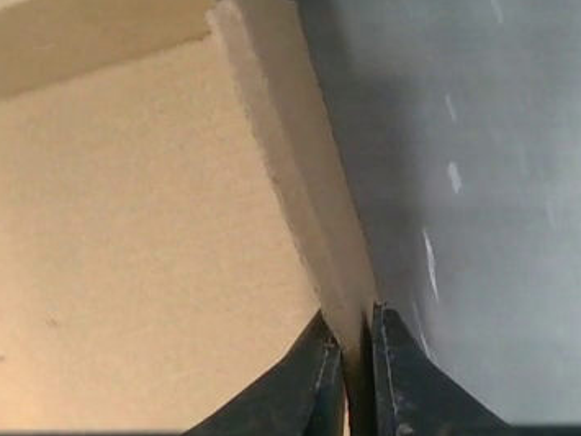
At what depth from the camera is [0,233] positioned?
0.623ft

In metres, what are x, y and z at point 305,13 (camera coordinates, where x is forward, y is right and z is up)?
(0.159, 0.004, 0.050)

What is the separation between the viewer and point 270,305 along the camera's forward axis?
0.589ft

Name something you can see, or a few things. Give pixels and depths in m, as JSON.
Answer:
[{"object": "paper box", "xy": [46, 267], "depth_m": 0.190}]

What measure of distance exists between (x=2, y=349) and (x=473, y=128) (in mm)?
153

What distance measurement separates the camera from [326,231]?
0.125 m

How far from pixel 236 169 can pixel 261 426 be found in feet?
0.322

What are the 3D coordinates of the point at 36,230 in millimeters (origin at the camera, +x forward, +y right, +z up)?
(187, -70, -4)

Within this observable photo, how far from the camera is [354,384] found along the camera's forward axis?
0.118 meters

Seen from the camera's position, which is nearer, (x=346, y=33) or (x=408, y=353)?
(x=408, y=353)

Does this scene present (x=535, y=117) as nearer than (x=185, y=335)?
Yes

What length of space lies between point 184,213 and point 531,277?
94 mm

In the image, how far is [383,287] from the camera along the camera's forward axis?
175mm

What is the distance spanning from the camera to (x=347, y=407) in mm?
118

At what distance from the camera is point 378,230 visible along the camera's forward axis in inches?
6.72

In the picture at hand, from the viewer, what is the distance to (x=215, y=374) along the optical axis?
0.191 metres

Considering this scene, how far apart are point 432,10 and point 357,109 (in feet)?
0.098

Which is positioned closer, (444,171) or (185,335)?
(444,171)
